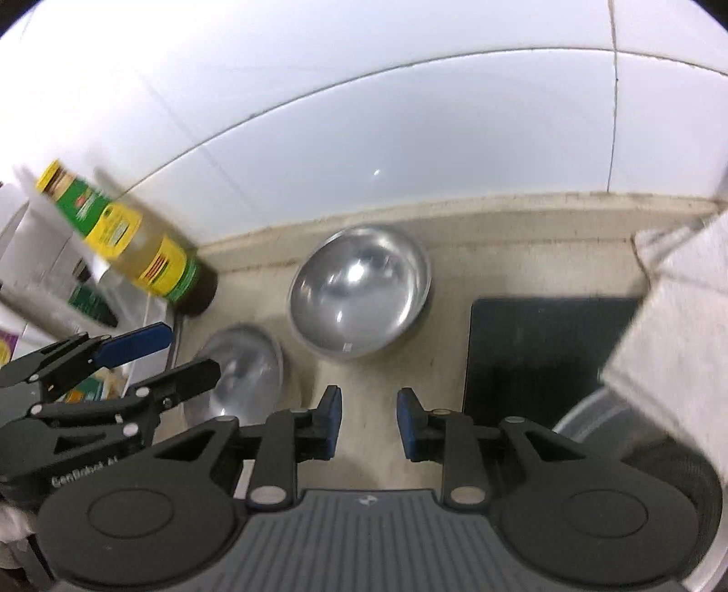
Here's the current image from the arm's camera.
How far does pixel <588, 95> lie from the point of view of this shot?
Estimated at 0.151 meters.
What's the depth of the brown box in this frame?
This image doesn't seem to have a brown box in it.
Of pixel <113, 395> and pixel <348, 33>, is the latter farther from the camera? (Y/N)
N
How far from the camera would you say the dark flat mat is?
That's 0.219 meters.
